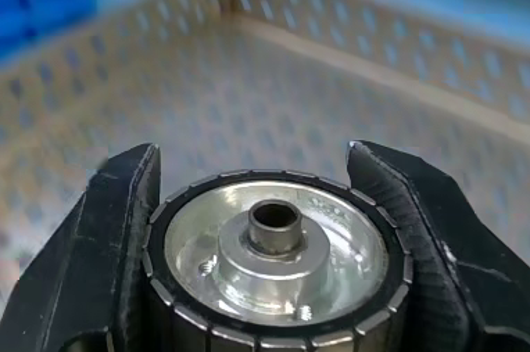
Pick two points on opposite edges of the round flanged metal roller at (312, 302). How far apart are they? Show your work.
Real size ≈ 3.0 cm
Opposite edges: (149, 302), (405, 302)
Size in the image = 405 - 149 = 256 px
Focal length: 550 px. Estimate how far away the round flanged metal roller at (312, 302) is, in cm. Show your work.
Distance from the camera = focal length × real size / size in the image = 550 × 3.0 / 256 = 6.4 cm
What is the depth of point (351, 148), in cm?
9.5
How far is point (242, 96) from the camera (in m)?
0.267
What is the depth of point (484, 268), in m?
0.063
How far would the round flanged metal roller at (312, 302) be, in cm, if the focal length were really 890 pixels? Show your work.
Distance from the camera = focal length × real size / size in the image = 890 × 3.0 / 256 = 10.4 cm
